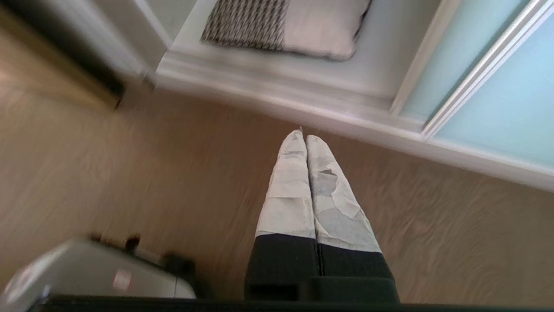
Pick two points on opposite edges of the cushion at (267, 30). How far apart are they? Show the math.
Physical size ~ 41.0 cm
Opposite edges: (204, 30), (359, 30)
Size in pixels = 359 - 204 = 155 px
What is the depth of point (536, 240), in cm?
63.3
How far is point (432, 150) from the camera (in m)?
0.69
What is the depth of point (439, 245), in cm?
65.4
